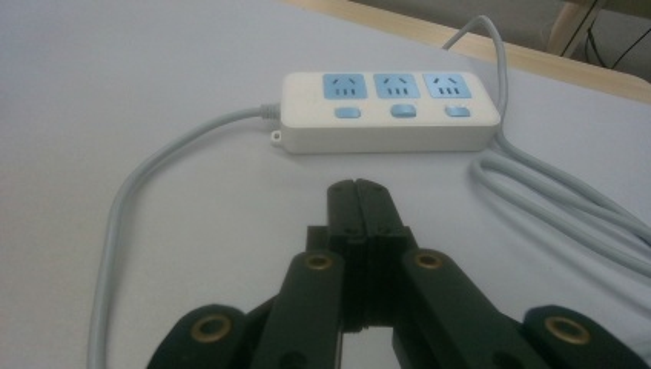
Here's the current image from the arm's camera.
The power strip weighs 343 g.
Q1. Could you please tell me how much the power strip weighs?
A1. It weighs 343 g.

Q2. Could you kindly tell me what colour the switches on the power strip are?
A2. The switches are light blue.

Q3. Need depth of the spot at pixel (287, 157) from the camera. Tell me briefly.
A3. About 0.259 meters.

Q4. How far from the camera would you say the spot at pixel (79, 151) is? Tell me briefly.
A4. Roughly 0.261 meters from the viewpoint.

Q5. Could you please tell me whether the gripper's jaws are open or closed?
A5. The gripper's jaws are closed.

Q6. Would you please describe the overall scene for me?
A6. A power strip with three outlets and three switches lies on a pale surface, with its cable trailing around it. A dark gripper reaches in from the bottom of the view, and part of a wooden edge and some dark cables can be seen in the background at the upper right.

